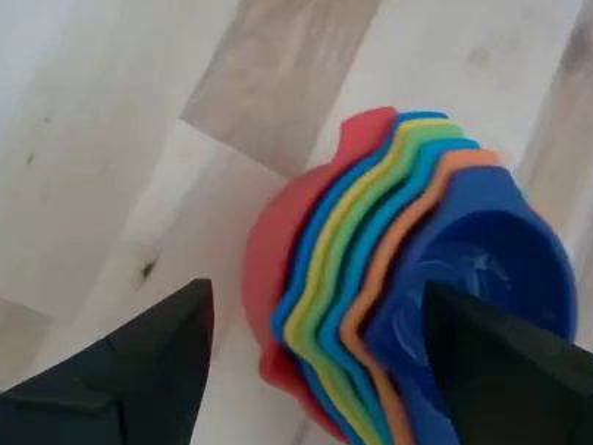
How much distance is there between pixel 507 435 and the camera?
75 millimetres

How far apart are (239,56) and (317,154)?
0.043 meters

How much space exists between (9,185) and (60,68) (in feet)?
0.125

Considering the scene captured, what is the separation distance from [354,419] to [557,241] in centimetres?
6.4

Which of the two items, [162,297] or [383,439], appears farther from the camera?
[162,297]

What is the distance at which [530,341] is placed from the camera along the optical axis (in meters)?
0.076

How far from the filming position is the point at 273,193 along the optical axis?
0.165 m

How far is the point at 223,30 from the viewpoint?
6.22 inches

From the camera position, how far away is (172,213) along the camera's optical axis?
0.499 feet

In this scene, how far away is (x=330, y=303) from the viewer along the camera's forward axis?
0.105 m

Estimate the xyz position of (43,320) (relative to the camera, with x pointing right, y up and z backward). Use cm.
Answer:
(-7.5, -2.9, -13.8)

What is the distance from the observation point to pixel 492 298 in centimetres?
12.3

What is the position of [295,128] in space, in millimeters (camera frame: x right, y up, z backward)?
(0, 33, -168)

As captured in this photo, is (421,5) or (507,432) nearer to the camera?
(507,432)

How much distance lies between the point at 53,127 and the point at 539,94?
0.193m

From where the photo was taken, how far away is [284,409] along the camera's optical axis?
0.166 metres

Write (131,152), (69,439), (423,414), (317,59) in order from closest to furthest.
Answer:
1. (69,439)
2. (423,414)
3. (131,152)
4. (317,59)

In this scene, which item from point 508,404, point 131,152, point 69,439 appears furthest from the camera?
point 131,152

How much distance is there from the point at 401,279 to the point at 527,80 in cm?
14.9

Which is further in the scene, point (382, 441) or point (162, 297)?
point (162, 297)

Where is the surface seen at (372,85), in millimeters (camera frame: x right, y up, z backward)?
(28, 51, -179)

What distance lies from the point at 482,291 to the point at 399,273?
0.033m

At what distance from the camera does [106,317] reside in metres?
0.145
